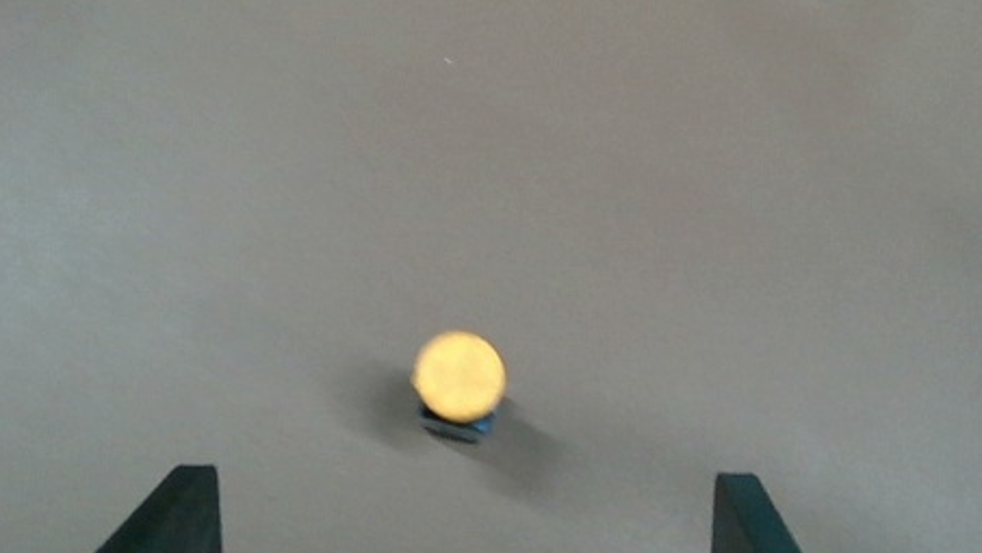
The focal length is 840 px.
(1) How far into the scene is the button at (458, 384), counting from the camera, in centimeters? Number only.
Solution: 36.5
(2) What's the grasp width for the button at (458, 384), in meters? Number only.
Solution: 0.042
